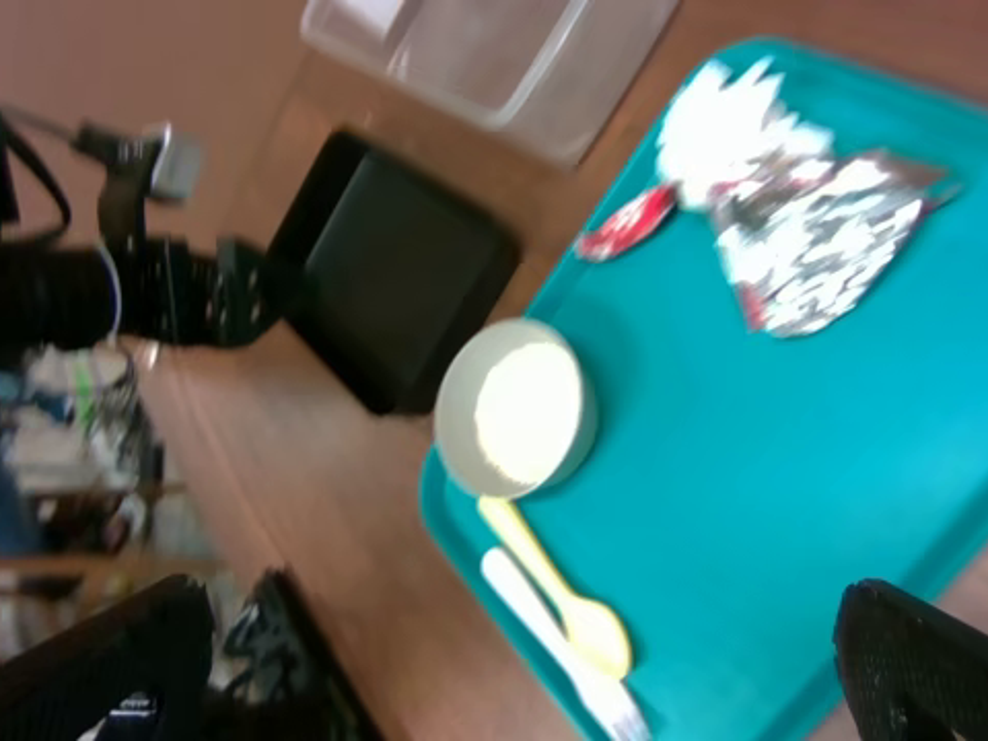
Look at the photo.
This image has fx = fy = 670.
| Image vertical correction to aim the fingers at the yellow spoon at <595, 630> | down |
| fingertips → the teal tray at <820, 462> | 321 millimeters |
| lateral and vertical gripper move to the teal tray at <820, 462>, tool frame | 164 millimeters to the right / 130 millimeters down |
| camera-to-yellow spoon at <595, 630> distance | 415 millimeters |
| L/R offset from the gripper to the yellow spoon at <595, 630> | 44 millimeters to the right |
